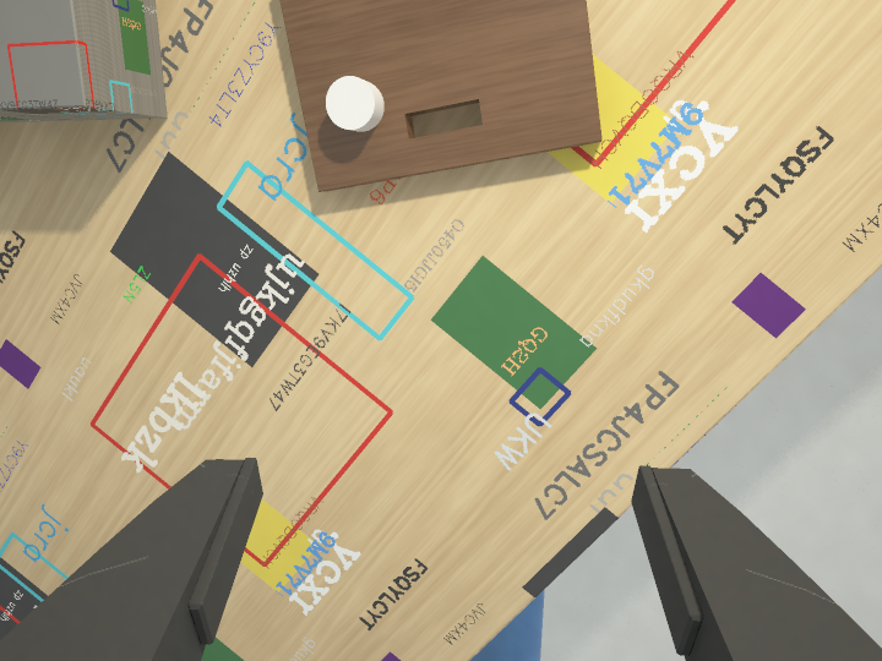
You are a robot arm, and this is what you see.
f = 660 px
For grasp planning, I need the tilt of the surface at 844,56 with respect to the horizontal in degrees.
0 degrees
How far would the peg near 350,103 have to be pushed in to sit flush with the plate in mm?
18 millimeters
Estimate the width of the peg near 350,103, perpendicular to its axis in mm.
26 millimeters
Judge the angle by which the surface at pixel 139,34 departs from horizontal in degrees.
90 degrees
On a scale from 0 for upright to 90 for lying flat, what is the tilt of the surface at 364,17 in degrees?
90 degrees
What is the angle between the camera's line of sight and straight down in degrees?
17 degrees
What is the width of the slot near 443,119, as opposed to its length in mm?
13 millimeters
